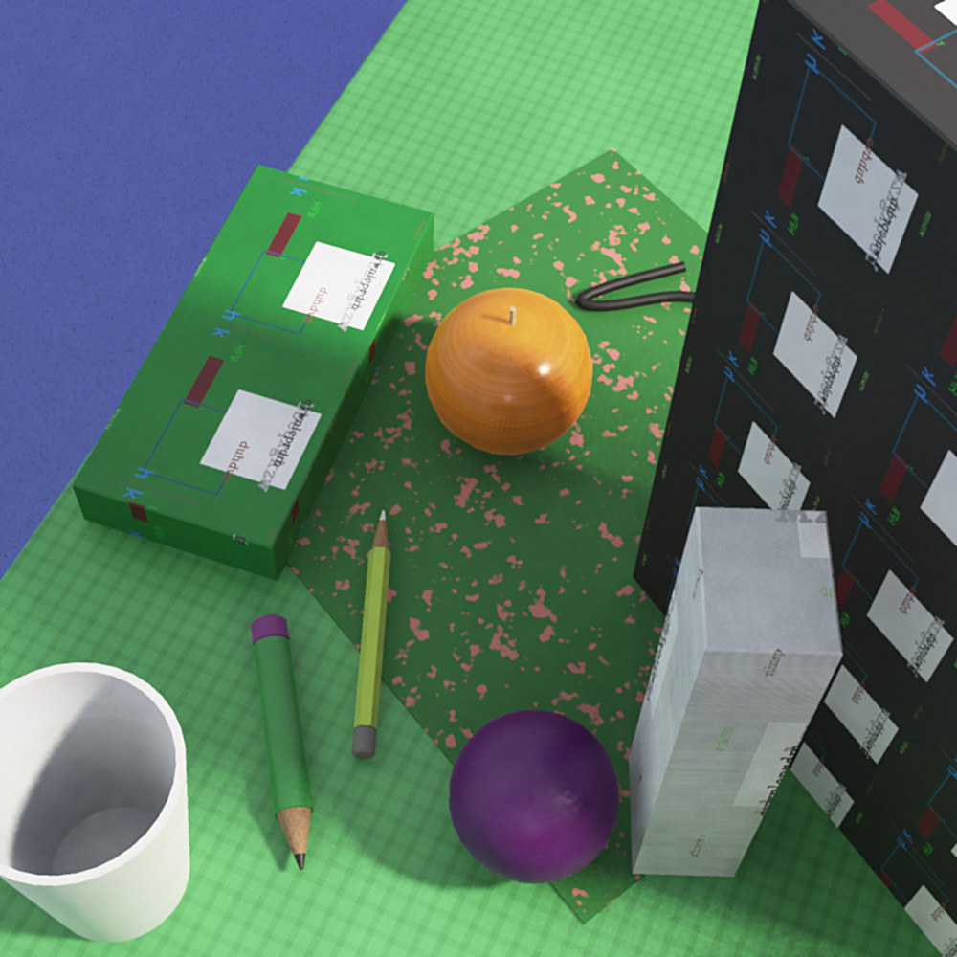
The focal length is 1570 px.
Q: Of the marker at pixel (282, 731) and the box at pixel (731, 685), which is a longer way from the camera?
A. the box
B. the marker
A: B
Q: Of the ball at pixel (533, 796) and the pencil at pixel (371, 646), which sits deeper in the scene?
A. the pencil
B. the ball
A: A
Q: Compute the norm of the vector from the spot at pixel (168, 708) to the marker at pixel (282, 731).
A. 5.8 in
B. 3.8 in
A: B
Q: Please report the distance between the lens and the spot at pixel (549, 303).
A. 26.7 in
B. 13.4 in
C. 6.7 in
A: A
Q: Estimate how far from the lens the spot at pixel (448, 59) is.
A. 33.4 in
B. 88.9 in
C. 54.5 in
D. 20.5 in
A: A
Q: Give me the depth of the spot at pixel (151, 861).
A. 20.6 in
B. 10.7 in
C. 2.9 in
D. 5.5 in
A: A
